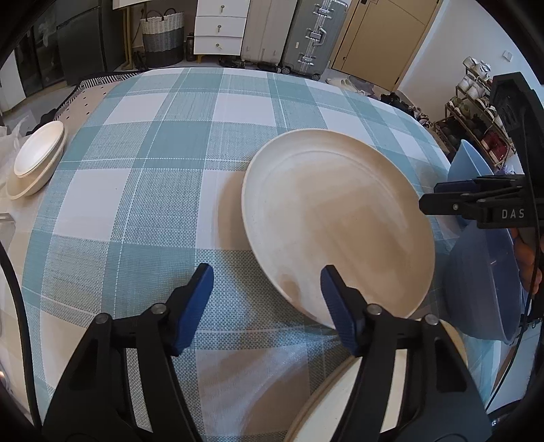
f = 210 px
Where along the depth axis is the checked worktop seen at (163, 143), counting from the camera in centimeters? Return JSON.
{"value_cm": 22.7}
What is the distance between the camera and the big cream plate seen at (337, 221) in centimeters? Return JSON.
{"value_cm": 21.6}
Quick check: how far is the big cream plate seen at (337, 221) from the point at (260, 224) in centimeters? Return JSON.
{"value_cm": 8.5}
